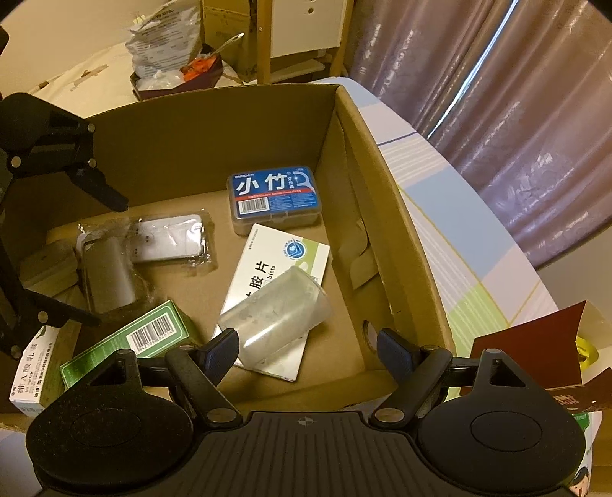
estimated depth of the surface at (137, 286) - 7.7 in
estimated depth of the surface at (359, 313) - 8.9 in
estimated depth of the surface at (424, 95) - 42.1 in
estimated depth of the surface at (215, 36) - 28.2 in
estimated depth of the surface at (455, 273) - 11.4 in
